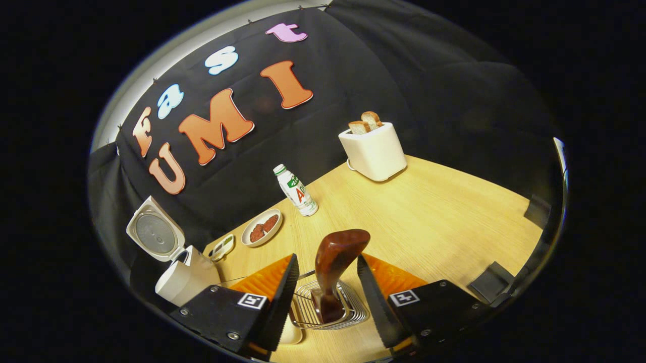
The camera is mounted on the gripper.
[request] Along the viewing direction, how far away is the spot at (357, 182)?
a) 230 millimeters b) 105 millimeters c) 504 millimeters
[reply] c
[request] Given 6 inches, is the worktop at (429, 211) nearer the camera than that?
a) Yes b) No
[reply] b
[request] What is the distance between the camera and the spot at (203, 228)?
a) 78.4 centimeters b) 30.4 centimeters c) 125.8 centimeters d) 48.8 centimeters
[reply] a
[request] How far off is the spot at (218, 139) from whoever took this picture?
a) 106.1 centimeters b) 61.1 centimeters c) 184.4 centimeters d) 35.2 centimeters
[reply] b
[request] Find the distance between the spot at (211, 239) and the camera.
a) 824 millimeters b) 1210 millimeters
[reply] a
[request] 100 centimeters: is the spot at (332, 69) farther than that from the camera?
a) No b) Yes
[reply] a
